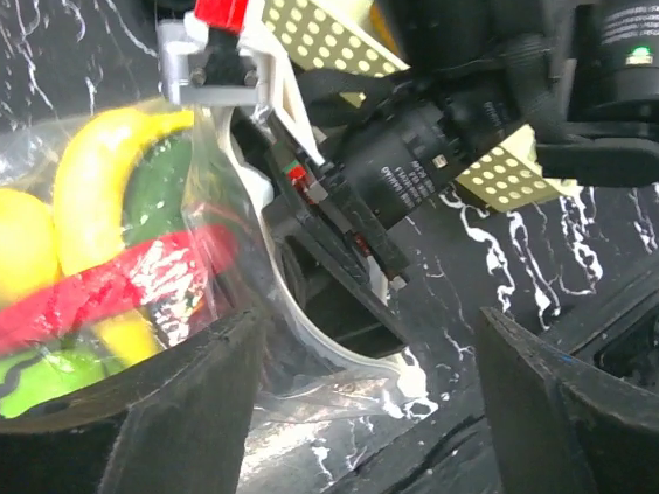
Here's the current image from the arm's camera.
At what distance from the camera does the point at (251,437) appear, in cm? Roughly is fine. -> 34
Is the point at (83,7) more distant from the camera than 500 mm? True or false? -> False.
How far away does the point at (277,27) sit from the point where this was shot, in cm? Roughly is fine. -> 38
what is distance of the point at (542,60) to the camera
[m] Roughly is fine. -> 0.19
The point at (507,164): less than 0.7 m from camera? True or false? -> True.
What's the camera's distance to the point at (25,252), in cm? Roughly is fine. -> 26
